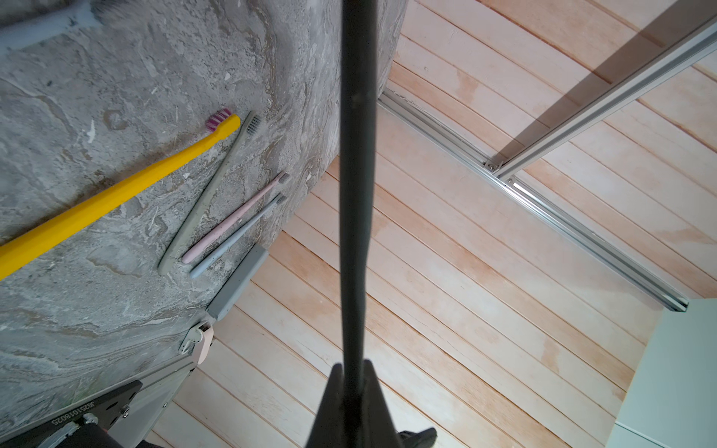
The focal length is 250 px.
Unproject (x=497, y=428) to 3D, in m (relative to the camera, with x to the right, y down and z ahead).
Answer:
(0.346, 0.441, 0.593)

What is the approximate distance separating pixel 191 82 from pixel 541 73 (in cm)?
55.5

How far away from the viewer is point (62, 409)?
0.252 metres

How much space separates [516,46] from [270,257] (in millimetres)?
632

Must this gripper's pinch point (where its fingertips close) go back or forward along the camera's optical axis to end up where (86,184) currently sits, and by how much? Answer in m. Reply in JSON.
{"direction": "forward", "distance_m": 0.059}

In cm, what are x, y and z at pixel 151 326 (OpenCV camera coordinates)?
(-24.7, 11.2, 30.9)

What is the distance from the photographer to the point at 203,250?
317 mm

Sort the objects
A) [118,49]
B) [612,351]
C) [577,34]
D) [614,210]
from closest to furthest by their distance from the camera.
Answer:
[118,49] → [577,34] → [614,210] → [612,351]

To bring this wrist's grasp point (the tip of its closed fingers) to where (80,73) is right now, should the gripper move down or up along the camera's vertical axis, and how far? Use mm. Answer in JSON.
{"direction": "up", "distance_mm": 123}

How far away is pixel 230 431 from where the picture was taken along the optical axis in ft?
1.822

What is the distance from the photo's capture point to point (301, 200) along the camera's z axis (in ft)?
1.821

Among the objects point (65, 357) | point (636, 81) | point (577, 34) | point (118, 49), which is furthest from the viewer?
point (577, 34)

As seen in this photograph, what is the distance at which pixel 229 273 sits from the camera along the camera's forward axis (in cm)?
43.1

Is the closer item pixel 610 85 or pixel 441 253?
pixel 610 85

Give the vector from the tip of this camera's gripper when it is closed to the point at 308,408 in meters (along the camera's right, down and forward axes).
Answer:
(-0.099, 0.334, 0.478)

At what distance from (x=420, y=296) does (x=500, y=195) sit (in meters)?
0.344

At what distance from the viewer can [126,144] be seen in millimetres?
162

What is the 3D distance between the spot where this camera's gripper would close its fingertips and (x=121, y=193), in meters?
0.182

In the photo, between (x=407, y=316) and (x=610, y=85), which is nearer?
(x=610, y=85)

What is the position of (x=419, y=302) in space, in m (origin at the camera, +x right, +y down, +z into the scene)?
(0.168, 0.173, 0.630)

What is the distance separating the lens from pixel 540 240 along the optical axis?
673mm

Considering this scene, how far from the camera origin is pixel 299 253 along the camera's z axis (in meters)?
0.623

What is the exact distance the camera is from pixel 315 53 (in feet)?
0.938

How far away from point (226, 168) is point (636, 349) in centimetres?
100.3

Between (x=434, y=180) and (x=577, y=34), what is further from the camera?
(x=434, y=180)

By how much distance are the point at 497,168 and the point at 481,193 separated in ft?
0.223

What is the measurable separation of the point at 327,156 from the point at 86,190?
1.351 feet
